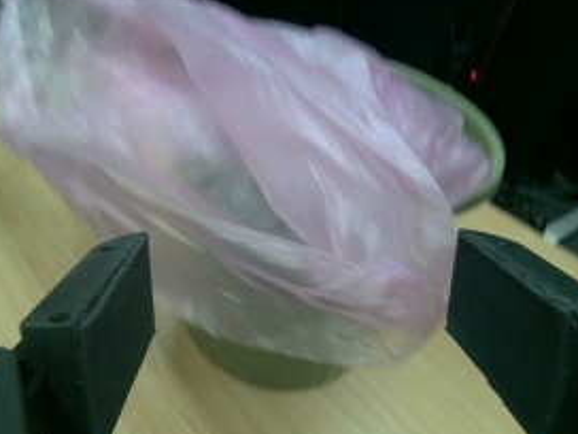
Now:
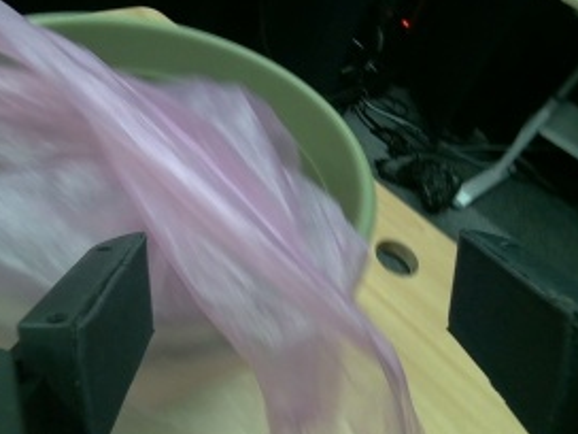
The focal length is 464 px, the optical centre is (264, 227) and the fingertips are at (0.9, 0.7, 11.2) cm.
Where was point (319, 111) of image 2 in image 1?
[430, 89]
